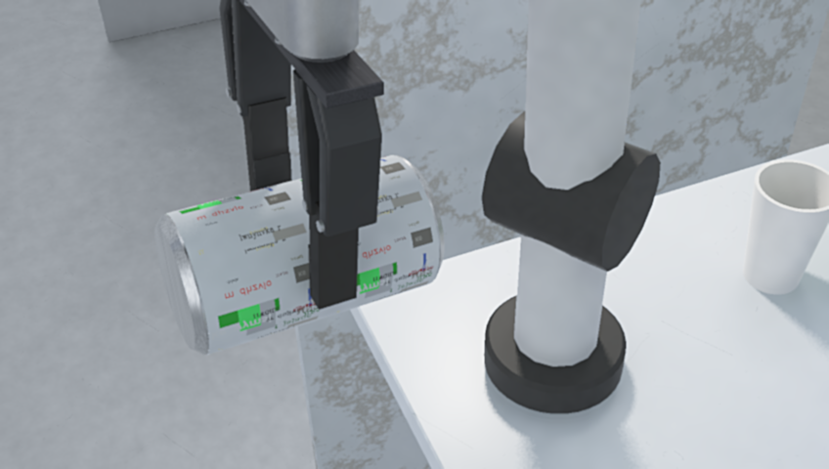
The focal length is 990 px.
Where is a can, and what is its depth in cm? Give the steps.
Pixel: (264, 258)
Opposite edges: (165, 289), (439, 216)
Apparent size = sqrt((439 - 165)^2 + (289 - 216)^2) = 284 px
Actual size ≈ 13.0 cm
Distance = focal length * actual size / apparent size = 990 * 13.0 / 284 = 45.3 cm
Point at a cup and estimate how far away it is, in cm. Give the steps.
Pixel: (783, 227)
Opposite edges: (779, 294), (796, 160)
Apparent size = sqrt((796 - 779)^2 + (294 - 160)^2) = 135 px
Actual size ≈ 12.5 cm
Distance = focal length * actual size / apparent size = 990 * 12.5 / 135 = 91.7 cm
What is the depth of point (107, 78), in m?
2.82
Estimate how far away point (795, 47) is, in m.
1.30
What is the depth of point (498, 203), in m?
0.73
